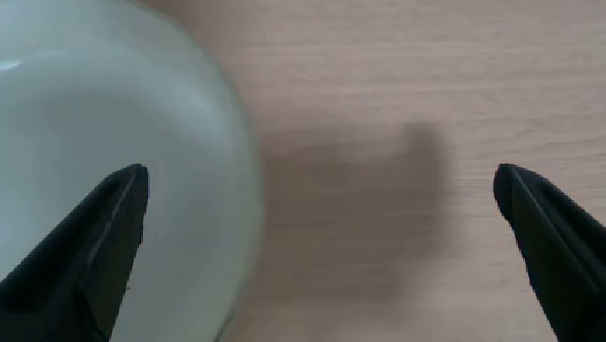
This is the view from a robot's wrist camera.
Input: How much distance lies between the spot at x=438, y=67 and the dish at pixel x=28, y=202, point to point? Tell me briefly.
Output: approx 156 mm
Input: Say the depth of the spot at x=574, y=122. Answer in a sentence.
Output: It's about 164 mm away.
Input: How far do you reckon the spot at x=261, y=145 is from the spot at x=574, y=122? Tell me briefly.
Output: 111 mm or so.
